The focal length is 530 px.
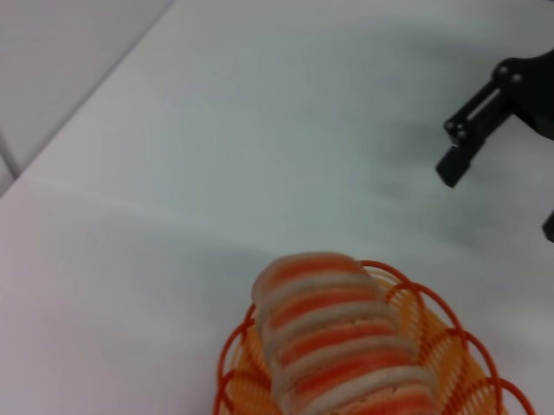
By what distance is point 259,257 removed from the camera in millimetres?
345

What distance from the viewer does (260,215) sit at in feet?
1.211

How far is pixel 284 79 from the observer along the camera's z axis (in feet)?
1.574

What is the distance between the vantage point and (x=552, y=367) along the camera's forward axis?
28.9cm

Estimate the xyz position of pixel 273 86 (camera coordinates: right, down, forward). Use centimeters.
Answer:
(0.3, -11.0, 47.2)

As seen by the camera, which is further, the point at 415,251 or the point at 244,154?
the point at 244,154

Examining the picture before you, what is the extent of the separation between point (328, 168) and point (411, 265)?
10.3cm

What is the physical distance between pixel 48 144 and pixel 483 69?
38.2 centimetres

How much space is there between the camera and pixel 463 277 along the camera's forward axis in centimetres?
33.0

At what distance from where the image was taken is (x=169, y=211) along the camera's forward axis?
1.226 ft

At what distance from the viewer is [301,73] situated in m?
0.485

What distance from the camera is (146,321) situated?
1.032ft

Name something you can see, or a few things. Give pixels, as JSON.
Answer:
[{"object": "bread", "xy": [338, 338]}]

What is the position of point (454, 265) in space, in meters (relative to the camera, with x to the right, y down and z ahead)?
(0.116, 0.035, 0.336)

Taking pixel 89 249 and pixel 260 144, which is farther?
pixel 260 144

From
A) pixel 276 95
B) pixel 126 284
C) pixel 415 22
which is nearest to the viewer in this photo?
pixel 126 284

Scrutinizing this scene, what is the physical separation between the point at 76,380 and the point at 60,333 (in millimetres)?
34

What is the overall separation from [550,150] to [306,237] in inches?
8.06
